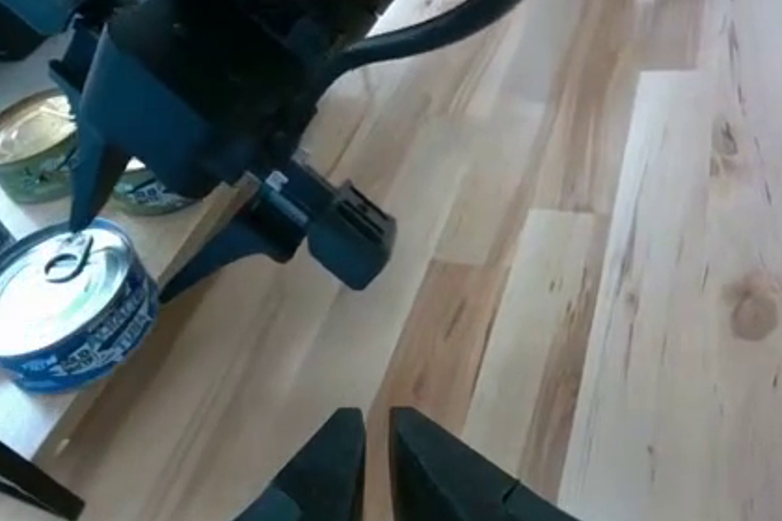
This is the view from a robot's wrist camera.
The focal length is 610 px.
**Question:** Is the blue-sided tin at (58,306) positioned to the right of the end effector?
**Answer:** no

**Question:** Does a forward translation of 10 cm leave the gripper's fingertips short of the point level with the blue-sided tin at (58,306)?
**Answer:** yes

